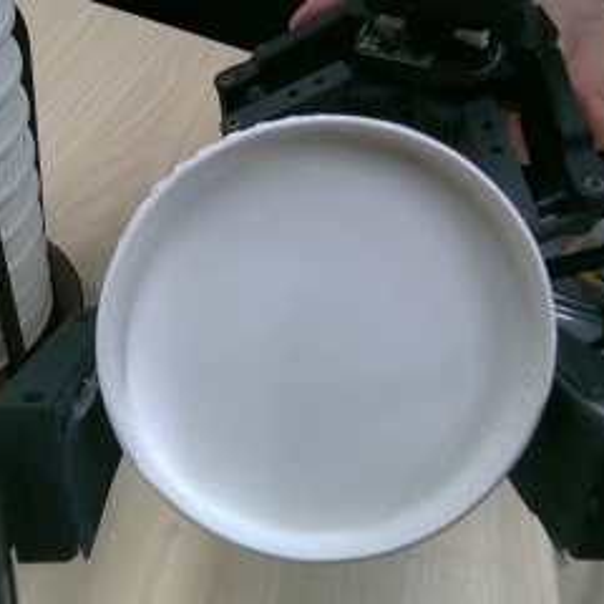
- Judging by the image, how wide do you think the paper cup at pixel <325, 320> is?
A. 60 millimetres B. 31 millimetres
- A
